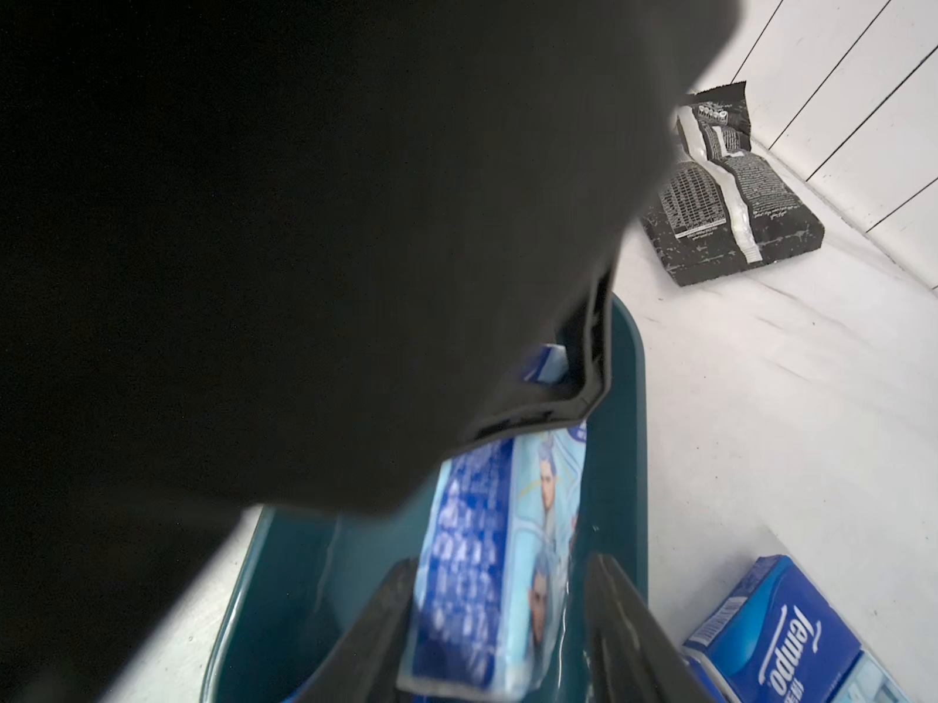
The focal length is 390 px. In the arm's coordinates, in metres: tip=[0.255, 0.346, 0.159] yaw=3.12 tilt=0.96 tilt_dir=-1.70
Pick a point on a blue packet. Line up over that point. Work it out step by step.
Blue packet: at (492, 577)
Where the gripper would land: (506, 575)
Error right in the image ~ -0.005 m
Error up in the image ~ -0.001 m
Image right, in the arm's axes = (cos(yaw), sin(yaw)) = (cos(3.12), sin(3.12)) = (-1.000, 0.022)
Image up, in the arm's axes = (-sin(yaw), cos(yaw)) = (-0.022, -1.000)
Move = error right * image right + error up * image up = -0.005 * (-1.000, 0.022) + (-0.001) * (-0.022, -1.000) = (0.005, 0.001) m
Target = tip + move = (0.255, 0.346) + (0.005, 0.001) = (0.260, 0.347) m
Length of the move = sqrt(0.005**2 + 0.001**2) = 0.005 m
Lined up to begin with (within 0.02 m)? 0.005 < 0.02, so yes
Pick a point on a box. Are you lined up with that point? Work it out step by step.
Box: at (777, 650)
Where the gripper would land: (506, 575)
Error right in the image ~ 0.154 m
Error up in the image ~ -0.031 m
Image right, in the arm's axes = (cos(yaw), sin(yaw)) = (cos(3.12), sin(3.12)) = (-1.000, 0.022)
Image up, in the arm's axes = (-sin(yaw), cos(yaw)) = (-0.022, -1.000)
Move = error right * image right + error up * image up = 0.154 * (-1.000, 0.022) + (-0.031) * (-0.022, -1.000) = (-0.153, 0.034) m
Target = tip + move = (0.255, 0.346) + (-0.153, 0.034) = (0.102, 0.380) m
Length of the move = sqrt((-0.153)**2 + 0.034**2) = 0.157 m
Lined up (within 0.02 m)? 0.157 >= 0.02, so no
